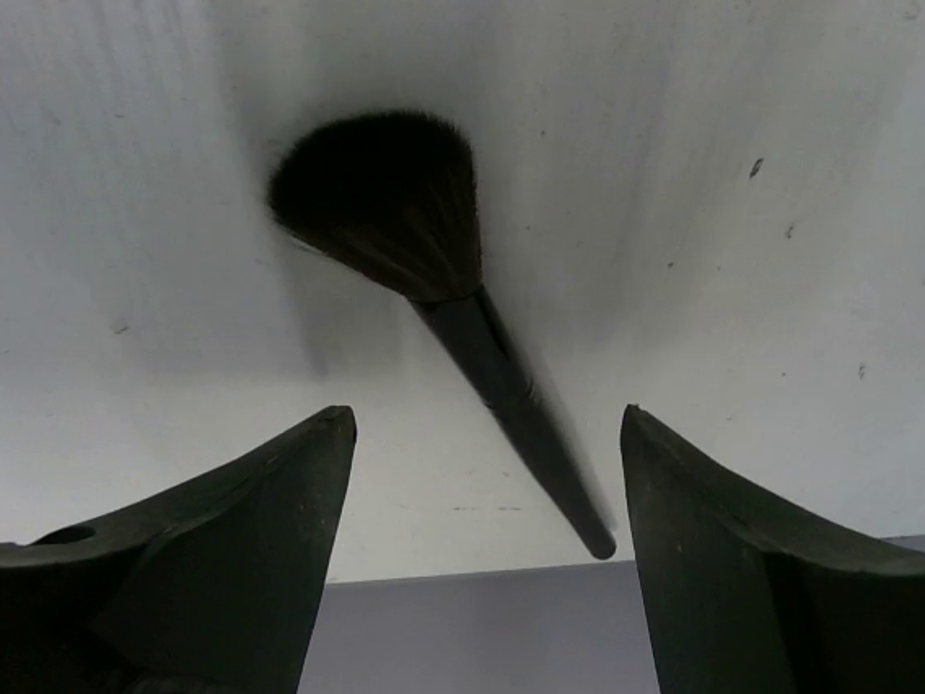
Which way must you shift to be aligned with the black-handled fan brush located at x=375, y=189: left or right? left
Please tell me the depth of the black-handled fan brush located at x=375, y=189 as seen from the camera. roughly 11.4 cm
I want to know the distance between the gripper fingertips and the thin black handle located at x=466, y=323. roughly 2.4 cm
